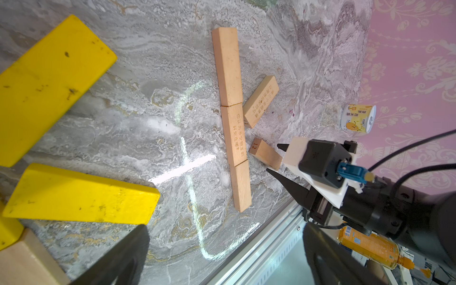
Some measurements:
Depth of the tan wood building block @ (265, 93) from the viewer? about 0.222 m
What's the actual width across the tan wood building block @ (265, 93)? about 0.028 m
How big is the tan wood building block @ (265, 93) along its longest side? about 0.078 m
